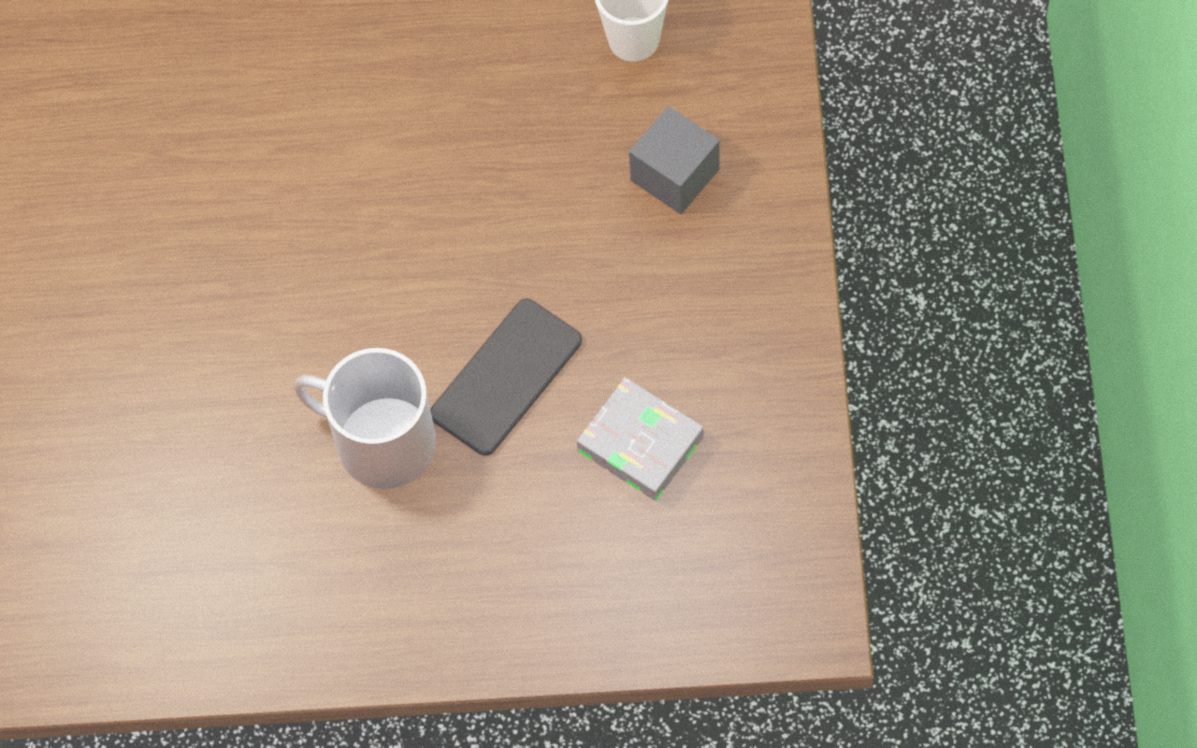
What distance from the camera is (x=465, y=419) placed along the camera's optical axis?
2.685 m

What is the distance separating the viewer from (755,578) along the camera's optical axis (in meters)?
2.626

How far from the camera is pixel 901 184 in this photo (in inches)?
143.15

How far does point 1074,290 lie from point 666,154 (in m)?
0.985

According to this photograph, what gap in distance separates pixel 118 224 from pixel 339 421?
295mm

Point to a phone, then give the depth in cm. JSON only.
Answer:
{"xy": [505, 377], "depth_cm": 269.9}

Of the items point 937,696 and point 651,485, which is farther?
point 937,696

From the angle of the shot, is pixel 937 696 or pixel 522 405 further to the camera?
pixel 937 696

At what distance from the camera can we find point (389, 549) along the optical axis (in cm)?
264.8

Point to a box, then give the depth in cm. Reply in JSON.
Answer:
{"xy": [640, 438], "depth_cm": 265.4}

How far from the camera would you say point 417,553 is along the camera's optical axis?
2646mm

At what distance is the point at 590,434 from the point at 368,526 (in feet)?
0.679

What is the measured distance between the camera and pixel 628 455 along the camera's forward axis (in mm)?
2648

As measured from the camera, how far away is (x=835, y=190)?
143.16 inches

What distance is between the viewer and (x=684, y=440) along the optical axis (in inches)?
104.39

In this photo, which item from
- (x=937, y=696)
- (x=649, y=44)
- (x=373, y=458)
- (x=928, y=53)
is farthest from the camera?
(x=928, y=53)

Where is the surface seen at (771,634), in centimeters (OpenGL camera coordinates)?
(14.6, -22.0, -260.6)

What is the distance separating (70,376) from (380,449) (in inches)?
12.59

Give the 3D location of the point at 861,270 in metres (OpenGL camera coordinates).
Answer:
(0.307, 0.120, -3.594)
